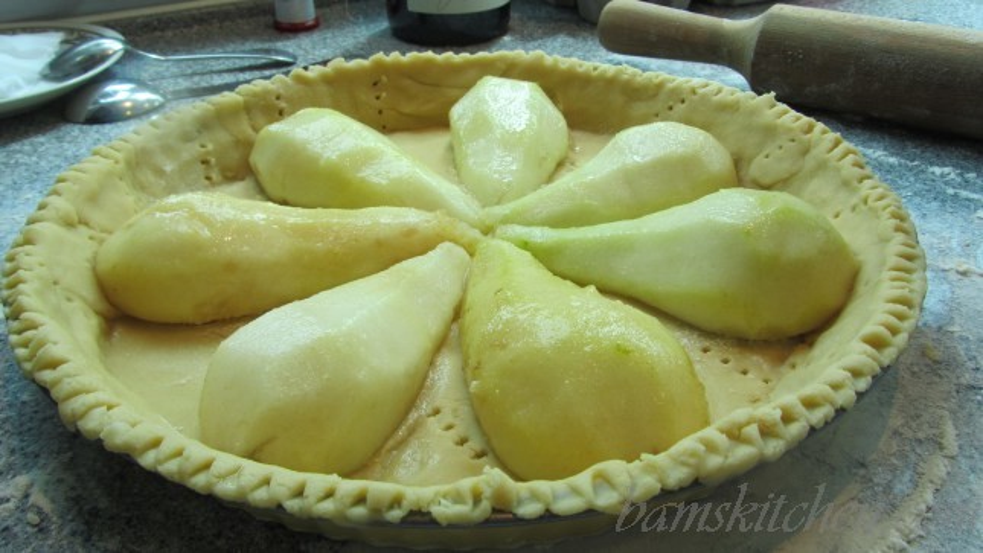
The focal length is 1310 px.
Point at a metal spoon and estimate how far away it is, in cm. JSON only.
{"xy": [112, 46], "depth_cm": 58.5}
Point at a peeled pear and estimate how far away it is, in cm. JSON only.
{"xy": [252, 253], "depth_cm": 42.2}
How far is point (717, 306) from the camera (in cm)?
41.5
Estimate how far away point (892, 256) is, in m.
0.413
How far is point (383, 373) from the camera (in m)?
0.380
